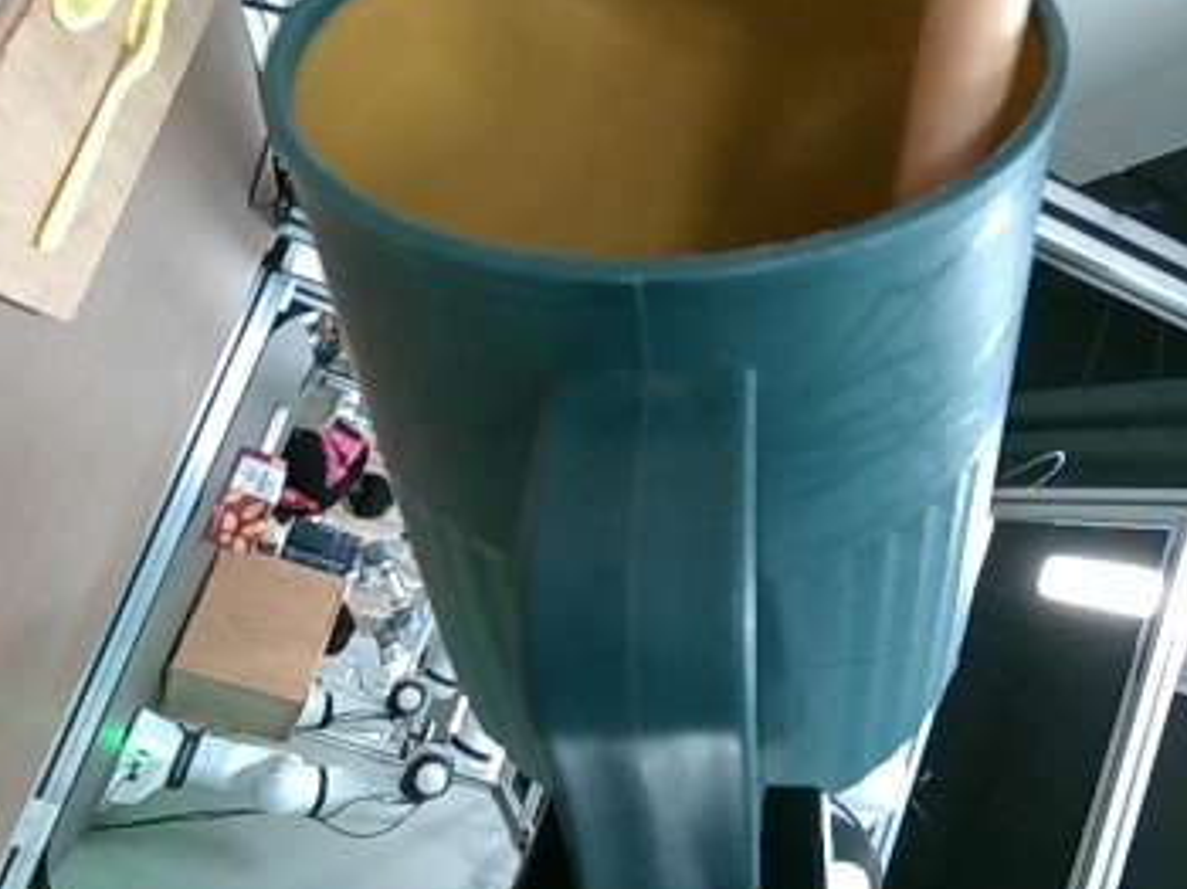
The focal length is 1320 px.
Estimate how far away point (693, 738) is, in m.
0.10
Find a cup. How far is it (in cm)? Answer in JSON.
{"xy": [683, 378], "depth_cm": 10.7}
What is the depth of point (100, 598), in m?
1.68
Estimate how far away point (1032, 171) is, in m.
0.12
